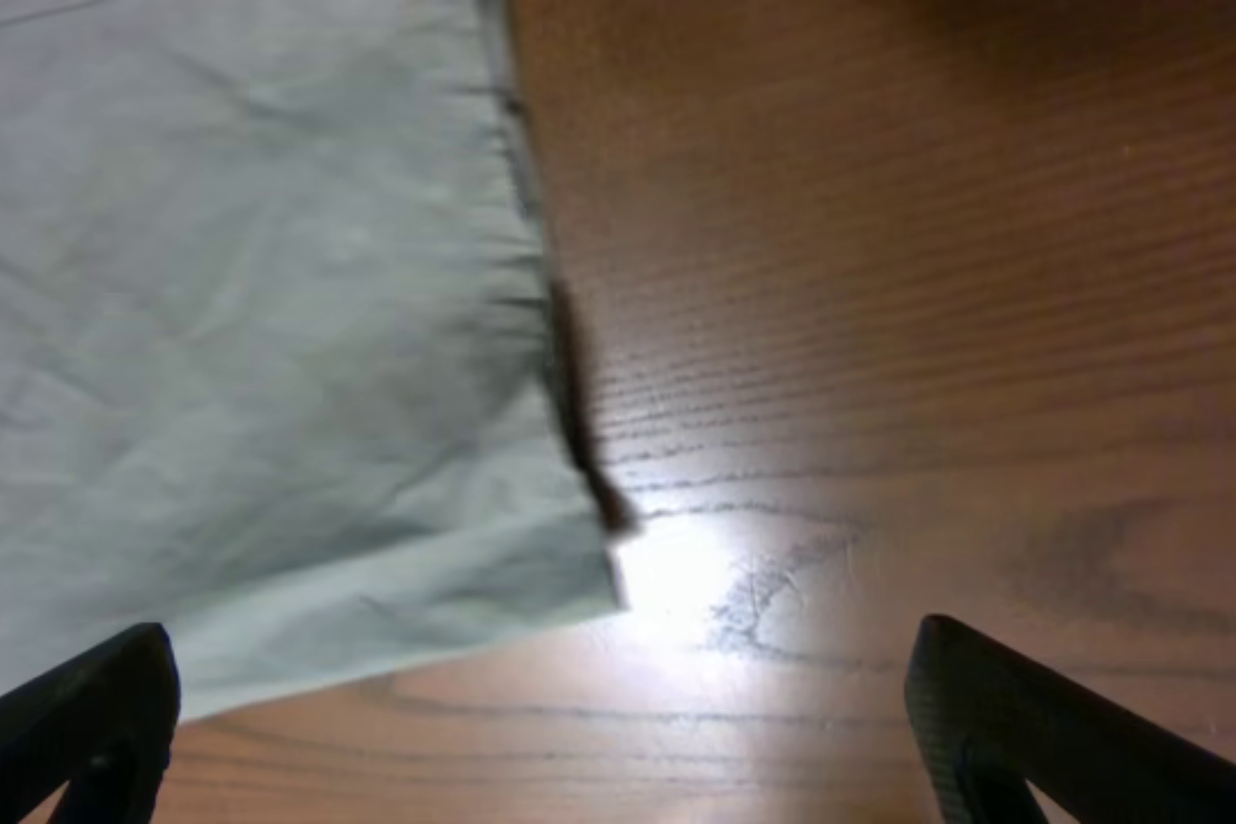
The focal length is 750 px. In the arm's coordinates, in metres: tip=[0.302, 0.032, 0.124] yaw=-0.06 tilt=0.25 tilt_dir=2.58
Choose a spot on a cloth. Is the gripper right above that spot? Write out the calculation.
Cloth: at (184, 403)
Where the gripper would land: (638, 388)
Offset right in the image ≈ -0.162 m
Offset up in the image ≈ -0.017 m
Image right, in the arm's axes = (cos(yaw), sin(yaw)) = (cos(-0.06), sin(-0.06)) = (0.998, -0.060)
Image up, in the arm's axes = (-sin(yaw), cos(yaw)) = (0.060, 0.998)
Move = offset right × image right + offset up × image up = -0.162 × (0.998, -0.060) + (-0.017) × (0.060, 0.998) = (-0.163, -0.007) m
Target = tip + move = (0.302, 0.032) + (-0.163, -0.007) = (0.139, 0.025) m
Distance to move = √((-0.163)² + (-0.007)²) = 0.163 m
Lined up (within 0.02 m)? 0.163 ≥ 0.02, so no
